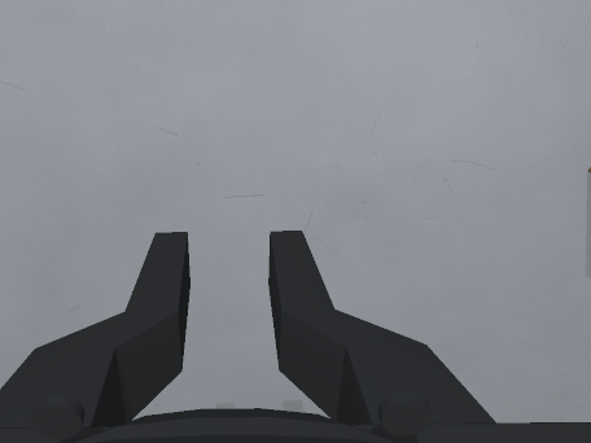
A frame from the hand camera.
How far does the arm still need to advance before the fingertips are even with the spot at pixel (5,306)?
7.2 cm
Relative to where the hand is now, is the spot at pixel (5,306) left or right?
left
